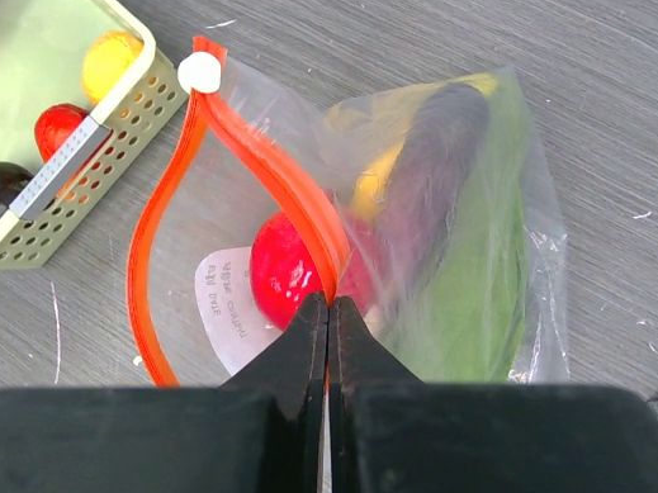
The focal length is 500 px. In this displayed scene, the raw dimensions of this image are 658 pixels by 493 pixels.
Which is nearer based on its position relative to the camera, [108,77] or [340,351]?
[340,351]

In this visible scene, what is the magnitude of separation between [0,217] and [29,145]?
88mm

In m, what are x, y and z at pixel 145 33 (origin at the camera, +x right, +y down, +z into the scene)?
(-0.115, -0.133, 0.311)

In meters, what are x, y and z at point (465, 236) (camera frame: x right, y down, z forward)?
(0.090, -0.007, 0.327)

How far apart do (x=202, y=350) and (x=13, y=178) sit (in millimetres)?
186

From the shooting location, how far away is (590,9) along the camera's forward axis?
1.149 feet

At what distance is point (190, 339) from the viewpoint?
1.240 feet

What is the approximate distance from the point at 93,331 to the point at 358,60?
29.3cm

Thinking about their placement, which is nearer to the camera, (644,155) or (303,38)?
(644,155)

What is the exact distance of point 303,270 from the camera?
25.8cm

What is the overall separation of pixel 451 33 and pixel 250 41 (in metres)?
0.154

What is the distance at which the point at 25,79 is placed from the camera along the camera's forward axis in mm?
415

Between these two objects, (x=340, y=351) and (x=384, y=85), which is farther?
(x=384, y=85)

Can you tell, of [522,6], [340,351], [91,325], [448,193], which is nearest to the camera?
[340,351]

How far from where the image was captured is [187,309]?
0.380 meters

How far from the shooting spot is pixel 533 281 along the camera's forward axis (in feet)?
1.089

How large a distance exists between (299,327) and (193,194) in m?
0.295

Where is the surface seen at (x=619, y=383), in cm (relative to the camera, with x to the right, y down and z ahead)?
(19.5, 9.2, 32.9)

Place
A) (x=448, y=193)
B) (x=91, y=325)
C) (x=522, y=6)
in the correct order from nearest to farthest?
(x=448, y=193), (x=522, y=6), (x=91, y=325)

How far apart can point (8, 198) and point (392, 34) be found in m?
0.302

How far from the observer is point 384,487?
0.032 metres

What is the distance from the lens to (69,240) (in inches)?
15.76

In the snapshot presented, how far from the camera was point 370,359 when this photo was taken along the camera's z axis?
0.311 feet
